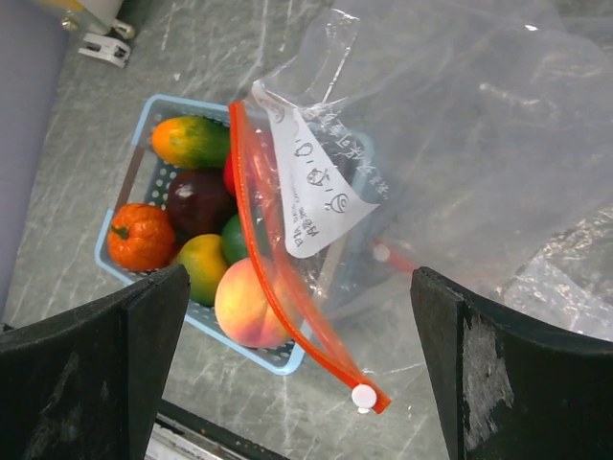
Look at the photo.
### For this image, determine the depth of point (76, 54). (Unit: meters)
The depth is 0.687 meters.

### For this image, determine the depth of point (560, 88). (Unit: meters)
The depth is 0.318 meters.

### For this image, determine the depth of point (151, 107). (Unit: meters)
The depth is 0.434 meters.

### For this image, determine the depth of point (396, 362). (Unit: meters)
The depth is 0.345 meters.

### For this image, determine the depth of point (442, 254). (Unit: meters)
The depth is 0.339 meters.

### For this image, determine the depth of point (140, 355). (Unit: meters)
The depth is 0.104 meters.

